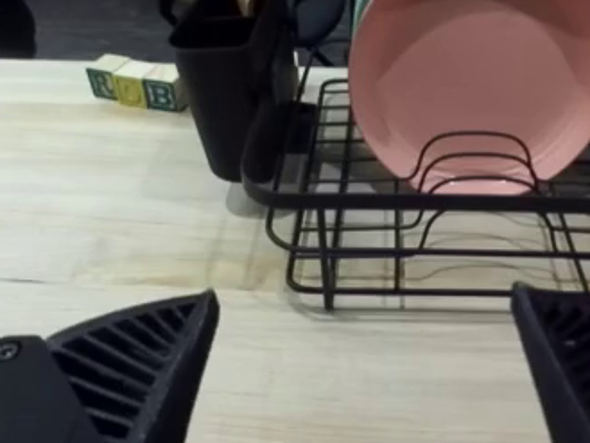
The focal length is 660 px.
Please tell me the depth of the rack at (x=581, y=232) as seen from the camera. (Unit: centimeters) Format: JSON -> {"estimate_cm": 43}
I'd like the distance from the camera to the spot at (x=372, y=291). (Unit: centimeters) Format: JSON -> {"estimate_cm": 39}
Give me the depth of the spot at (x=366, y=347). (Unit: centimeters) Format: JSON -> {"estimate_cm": 37}
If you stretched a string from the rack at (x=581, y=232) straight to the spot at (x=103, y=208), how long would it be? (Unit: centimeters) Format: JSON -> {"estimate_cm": 34}
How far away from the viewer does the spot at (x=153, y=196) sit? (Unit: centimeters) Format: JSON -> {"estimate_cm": 50}
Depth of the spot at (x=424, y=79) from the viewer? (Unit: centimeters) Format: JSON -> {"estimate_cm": 45}
